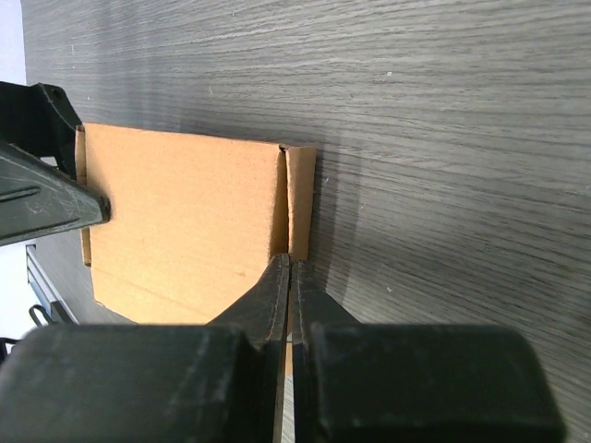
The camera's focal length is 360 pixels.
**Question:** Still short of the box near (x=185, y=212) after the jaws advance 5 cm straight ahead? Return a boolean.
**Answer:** false

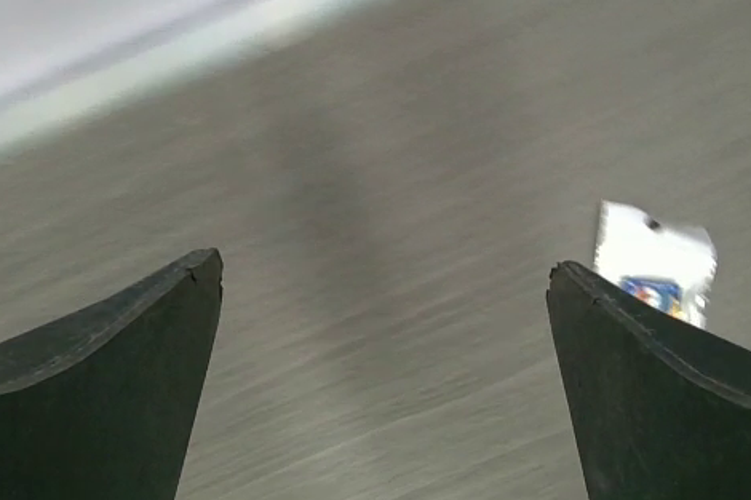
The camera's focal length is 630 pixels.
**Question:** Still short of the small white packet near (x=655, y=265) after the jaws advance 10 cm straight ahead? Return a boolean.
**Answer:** false

